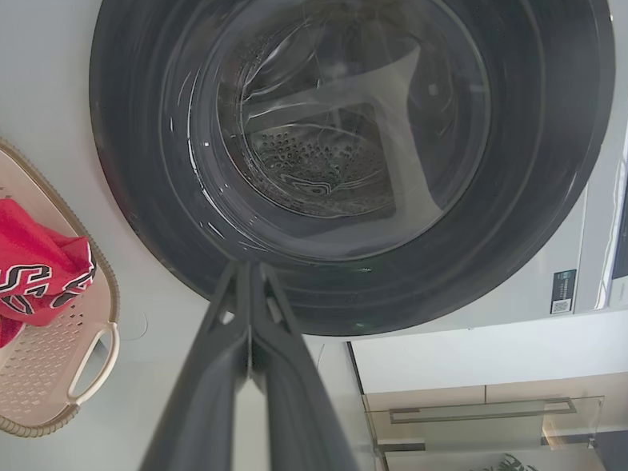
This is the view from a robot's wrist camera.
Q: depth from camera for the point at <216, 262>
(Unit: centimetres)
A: Maybe 42.8 centimetres.
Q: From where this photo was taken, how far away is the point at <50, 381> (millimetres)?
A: Estimated at 376 millimetres.
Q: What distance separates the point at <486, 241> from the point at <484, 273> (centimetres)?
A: Just about 3.0 centimetres.
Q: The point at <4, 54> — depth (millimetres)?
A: 327 millimetres or so.
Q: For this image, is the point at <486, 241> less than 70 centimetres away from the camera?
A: Yep
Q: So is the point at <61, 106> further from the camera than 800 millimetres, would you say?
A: Nope
